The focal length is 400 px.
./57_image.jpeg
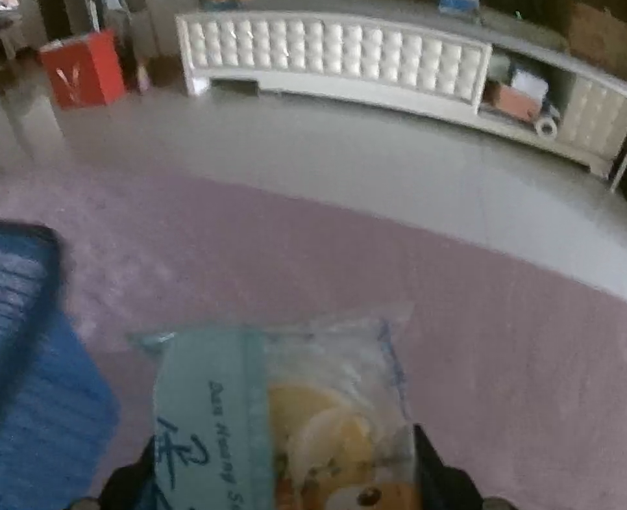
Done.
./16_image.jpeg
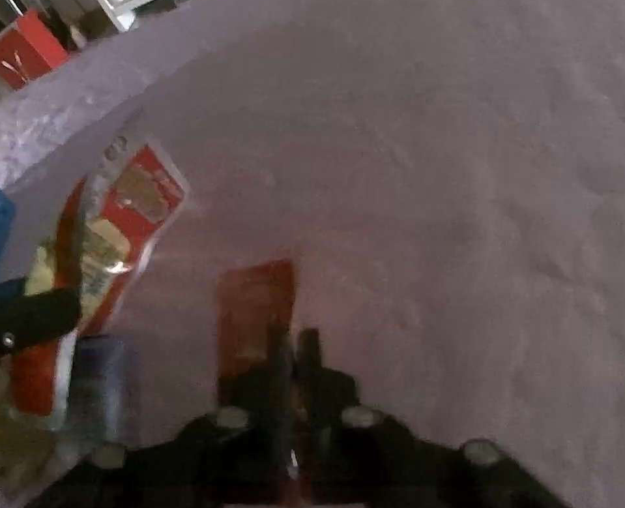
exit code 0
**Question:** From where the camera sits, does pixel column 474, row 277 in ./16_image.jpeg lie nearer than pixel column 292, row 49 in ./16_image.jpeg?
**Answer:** yes

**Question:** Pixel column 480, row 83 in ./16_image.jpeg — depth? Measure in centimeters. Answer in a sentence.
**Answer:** Its depth is about 17.7cm.

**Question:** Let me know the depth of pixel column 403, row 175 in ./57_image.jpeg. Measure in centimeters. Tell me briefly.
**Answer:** Looks like 111.7cm.

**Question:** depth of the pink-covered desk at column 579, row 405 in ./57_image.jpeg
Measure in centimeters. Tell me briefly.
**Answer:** Depth: 21.9cm.

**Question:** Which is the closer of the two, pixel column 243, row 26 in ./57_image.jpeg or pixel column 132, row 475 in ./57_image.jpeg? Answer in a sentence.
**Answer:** Pixel column 132, row 475 in ./57_image.jpeg is the nearer one.

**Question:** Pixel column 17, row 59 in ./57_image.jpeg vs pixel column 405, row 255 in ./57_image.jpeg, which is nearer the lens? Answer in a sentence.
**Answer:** The closer one is pixel column 405, row 255 in ./57_image.jpeg.

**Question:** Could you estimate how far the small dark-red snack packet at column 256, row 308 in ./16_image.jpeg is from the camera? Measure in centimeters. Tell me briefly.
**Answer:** Somewhere near 14.4cm.

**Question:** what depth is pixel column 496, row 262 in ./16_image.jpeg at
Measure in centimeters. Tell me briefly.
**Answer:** Looks like 13.8cm.

